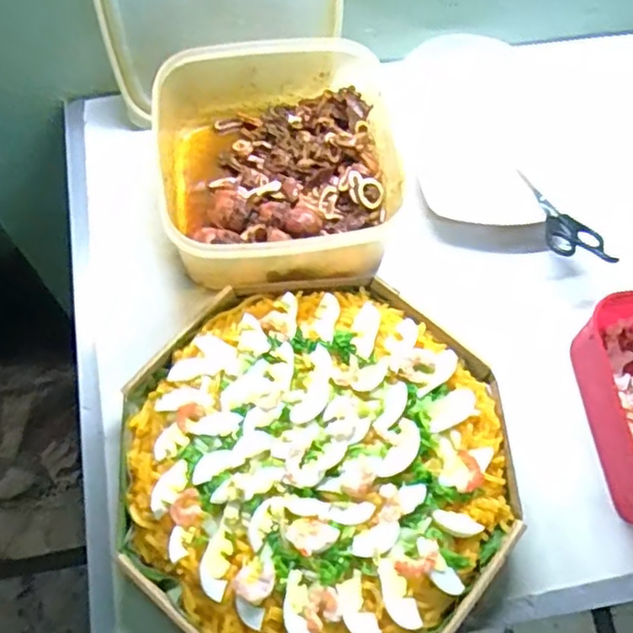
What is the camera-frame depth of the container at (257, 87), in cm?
61.4
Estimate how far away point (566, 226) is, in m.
0.62
